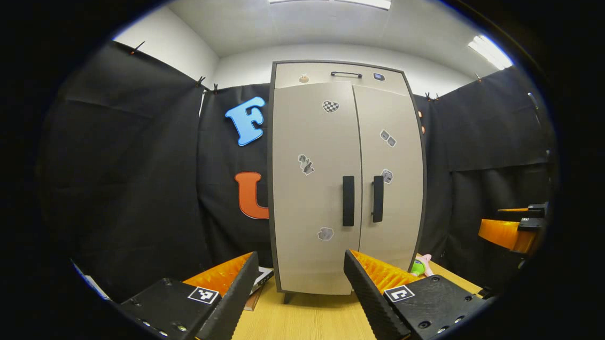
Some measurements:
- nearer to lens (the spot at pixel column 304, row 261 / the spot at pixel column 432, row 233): The spot at pixel column 304, row 261
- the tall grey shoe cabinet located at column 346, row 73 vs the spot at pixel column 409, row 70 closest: The tall grey shoe cabinet located at column 346, row 73
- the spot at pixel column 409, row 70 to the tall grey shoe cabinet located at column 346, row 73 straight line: 141.8 cm
